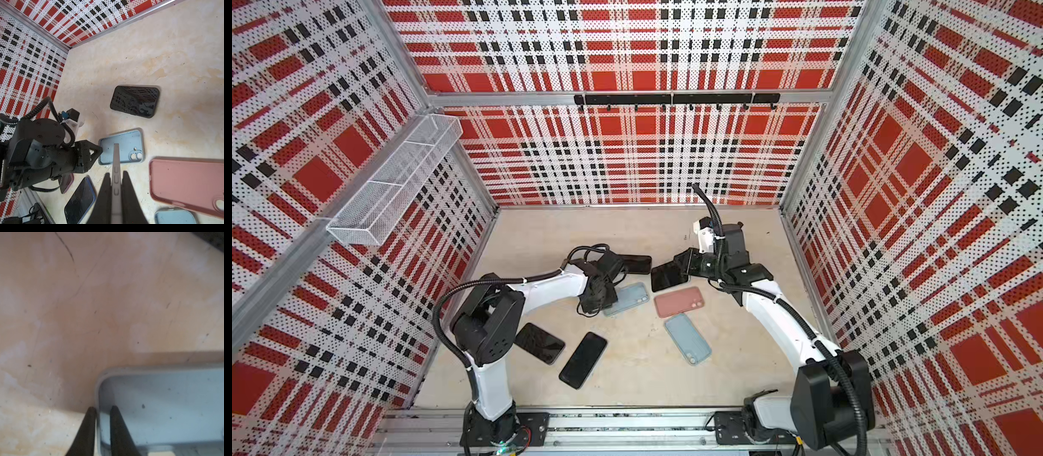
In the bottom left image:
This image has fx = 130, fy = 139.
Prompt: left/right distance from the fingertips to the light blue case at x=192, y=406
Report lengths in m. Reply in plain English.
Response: Seen from the wrist camera, the light blue case at x=192, y=406 is offset from the fingertips by 0.072 m right.

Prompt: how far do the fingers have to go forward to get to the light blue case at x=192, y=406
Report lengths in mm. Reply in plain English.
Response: Along the gripper's pointing direction, the light blue case at x=192, y=406 lies ahead of the fingertips by 6 mm.

